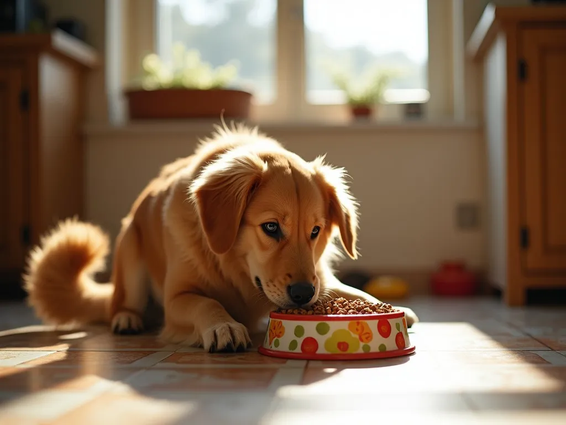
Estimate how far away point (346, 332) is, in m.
1.658
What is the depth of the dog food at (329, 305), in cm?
178.1
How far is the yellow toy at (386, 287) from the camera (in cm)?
350.0
